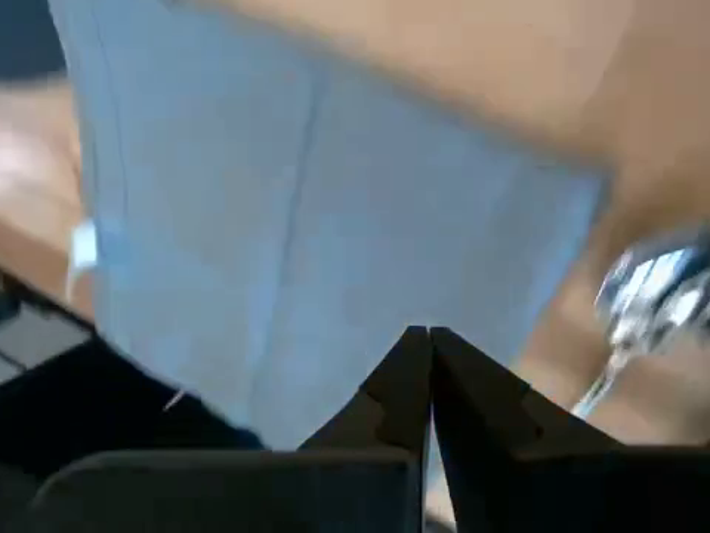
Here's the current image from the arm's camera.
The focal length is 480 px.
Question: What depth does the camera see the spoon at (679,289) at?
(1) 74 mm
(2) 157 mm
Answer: (2)

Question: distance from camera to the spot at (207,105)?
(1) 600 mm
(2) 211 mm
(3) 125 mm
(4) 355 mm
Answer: (2)

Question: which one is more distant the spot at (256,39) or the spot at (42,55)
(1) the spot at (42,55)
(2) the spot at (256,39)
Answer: (1)

